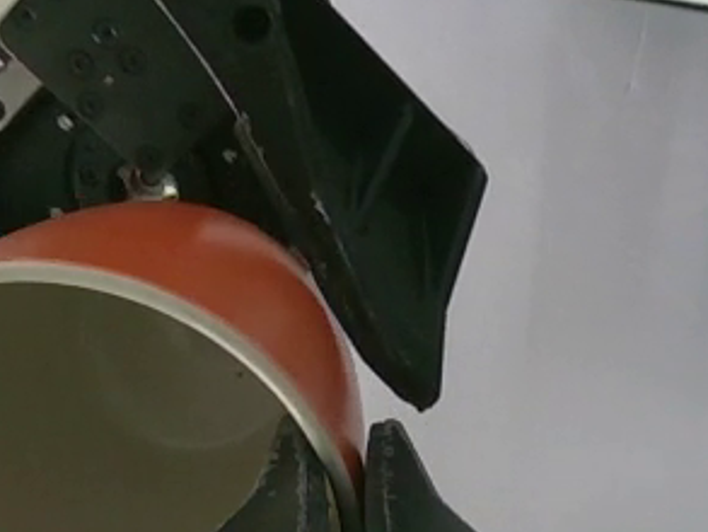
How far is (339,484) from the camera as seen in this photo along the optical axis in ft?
0.366

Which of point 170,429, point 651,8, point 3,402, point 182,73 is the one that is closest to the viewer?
point 3,402

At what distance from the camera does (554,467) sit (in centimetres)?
78.6

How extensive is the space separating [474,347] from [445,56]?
8.99 inches

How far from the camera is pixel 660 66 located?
657 millimetres

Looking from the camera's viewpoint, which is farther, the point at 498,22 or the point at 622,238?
the point at 622,238

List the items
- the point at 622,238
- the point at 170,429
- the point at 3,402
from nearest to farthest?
the point at 3,402
the point at 170,429
the point at 622,238

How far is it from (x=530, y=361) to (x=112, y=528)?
60.9 centimetres

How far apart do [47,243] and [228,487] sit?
0.072m

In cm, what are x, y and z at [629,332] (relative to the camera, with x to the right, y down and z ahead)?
(21.5, 5.2, 73.3)

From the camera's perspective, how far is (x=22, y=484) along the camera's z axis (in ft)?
0.546

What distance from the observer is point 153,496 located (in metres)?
0.179

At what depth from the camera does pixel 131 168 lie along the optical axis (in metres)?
0.240

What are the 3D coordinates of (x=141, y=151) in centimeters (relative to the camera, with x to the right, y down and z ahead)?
(-5.0, -2.7, 22.4)

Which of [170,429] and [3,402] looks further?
[170,429]

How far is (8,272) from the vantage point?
0.376ft

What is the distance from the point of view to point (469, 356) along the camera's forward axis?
2.485ft

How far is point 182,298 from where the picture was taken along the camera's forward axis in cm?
11.6

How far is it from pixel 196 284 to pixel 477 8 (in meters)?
0.574

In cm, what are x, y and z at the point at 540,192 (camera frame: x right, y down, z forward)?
(13.8, -5.4, 70.1)

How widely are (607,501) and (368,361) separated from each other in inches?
27.06

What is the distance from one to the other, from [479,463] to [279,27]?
0.653 metres
